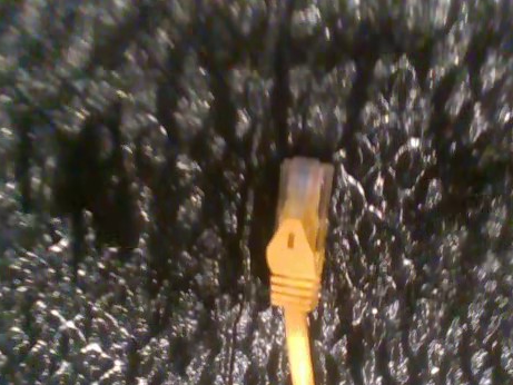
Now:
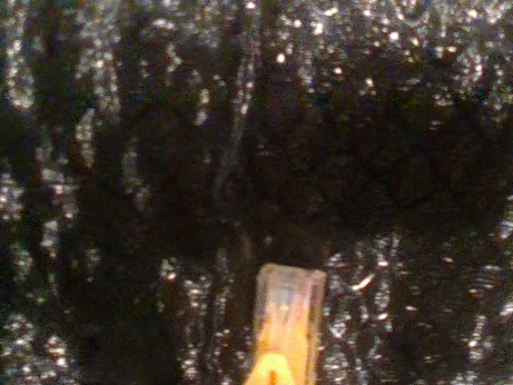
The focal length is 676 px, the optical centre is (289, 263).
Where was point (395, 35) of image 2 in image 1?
out of view
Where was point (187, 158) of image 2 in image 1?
[233, 62]
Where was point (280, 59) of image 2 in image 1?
out of view
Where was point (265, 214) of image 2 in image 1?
[289, 111]
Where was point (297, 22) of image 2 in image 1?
out of view
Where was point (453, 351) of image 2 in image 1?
[434, 238]
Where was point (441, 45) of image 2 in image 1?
out of view
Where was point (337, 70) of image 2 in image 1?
out of view
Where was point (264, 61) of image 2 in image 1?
out of view
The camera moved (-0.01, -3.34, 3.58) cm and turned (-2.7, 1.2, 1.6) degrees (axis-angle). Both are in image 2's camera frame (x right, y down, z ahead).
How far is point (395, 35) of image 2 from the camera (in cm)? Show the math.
Same point in image 1: out of view, so can't triangulate
Depth by eye ≈ 10.5 cm
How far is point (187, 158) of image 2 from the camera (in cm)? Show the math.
Same point in image 1: (233, 62)
Lens distortion: small
Without the rotation = (233, 62) rotated by (2.7, -1.2, -1.6) degrees = (212, 28)
Shift in y = 28 - 158 = -130 px
Pixels from centre = 28 - 263 = -235 px
Depth = (focal length * move down - pixels from centre * move ahead) / shift = (676 * (-3.34) - (-235) * 3.58) / (-130) = (-2257.84 - (-841.3)) / (-130) = -1416.54 / (-130) = 10.9 cm
